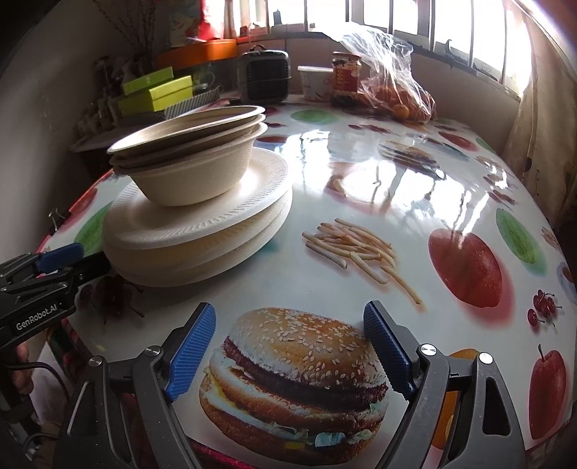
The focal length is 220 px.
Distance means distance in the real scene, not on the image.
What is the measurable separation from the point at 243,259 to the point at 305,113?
35.9 centimetres

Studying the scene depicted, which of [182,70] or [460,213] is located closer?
[460,213]

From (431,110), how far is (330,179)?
453 mm

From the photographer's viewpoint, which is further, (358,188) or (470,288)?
(358,188)

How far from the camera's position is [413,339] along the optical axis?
0.076m

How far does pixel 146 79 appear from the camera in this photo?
1.230 ft

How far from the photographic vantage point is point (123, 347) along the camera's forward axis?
101 millimetres

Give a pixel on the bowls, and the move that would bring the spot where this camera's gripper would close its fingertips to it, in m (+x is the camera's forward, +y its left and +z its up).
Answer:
[191,170], offset (-0.013, 0.058, 0.080)

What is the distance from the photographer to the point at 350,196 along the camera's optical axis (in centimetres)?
18.9

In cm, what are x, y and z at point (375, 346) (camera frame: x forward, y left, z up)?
(9.4, -4.2, -4.9)

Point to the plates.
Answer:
(202, 235)

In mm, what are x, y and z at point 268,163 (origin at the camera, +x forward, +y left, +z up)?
(195, 18, 75)

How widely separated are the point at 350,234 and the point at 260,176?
0.088 metres

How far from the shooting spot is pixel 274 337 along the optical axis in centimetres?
11.1

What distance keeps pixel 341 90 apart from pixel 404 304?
0.461m

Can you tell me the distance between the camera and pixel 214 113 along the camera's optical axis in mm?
186

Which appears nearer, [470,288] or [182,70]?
[470,288]

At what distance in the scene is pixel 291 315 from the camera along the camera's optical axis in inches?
4.70

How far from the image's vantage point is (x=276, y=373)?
9.8 cm
